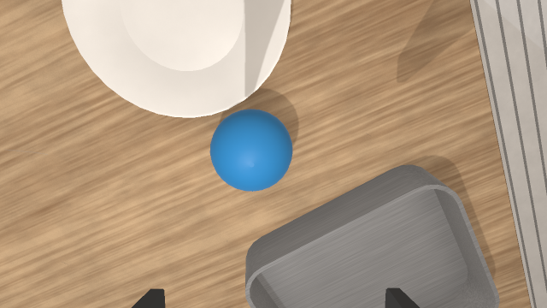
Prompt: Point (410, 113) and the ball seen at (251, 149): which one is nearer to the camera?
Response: The ball seen at (251, 149).

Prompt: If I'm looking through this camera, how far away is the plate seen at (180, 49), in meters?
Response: Around 0.295 m.

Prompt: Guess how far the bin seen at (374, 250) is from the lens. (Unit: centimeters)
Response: Around 38.0 cm.

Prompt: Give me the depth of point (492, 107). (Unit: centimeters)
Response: Around 100.4 cm.

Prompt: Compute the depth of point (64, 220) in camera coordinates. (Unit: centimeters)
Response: Around 34.7 cm.

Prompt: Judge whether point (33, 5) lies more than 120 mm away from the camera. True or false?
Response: True.

